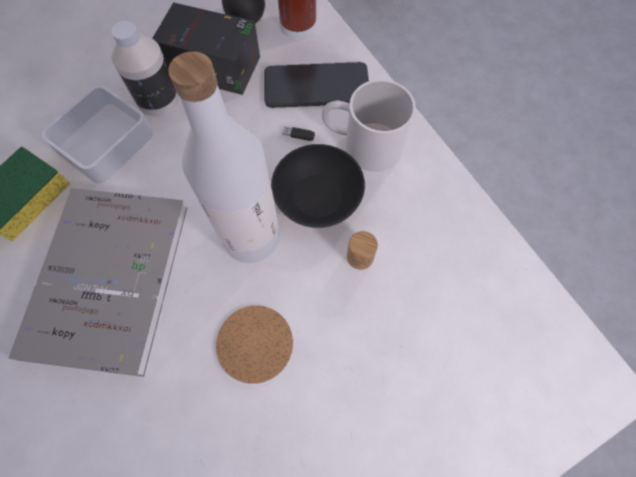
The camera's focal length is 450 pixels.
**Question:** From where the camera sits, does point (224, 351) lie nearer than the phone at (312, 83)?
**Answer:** yes

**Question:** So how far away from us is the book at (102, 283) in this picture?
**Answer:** 54.4 centimeters

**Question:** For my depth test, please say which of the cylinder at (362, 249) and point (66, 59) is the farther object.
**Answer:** point (66, 59)

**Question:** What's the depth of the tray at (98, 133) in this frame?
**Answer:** 64.7 centimeters

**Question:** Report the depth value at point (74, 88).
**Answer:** 68.1 centimeters

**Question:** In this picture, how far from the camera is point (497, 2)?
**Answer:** 172.2 centimeters

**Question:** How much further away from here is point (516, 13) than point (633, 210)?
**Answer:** 30.9 centimeters

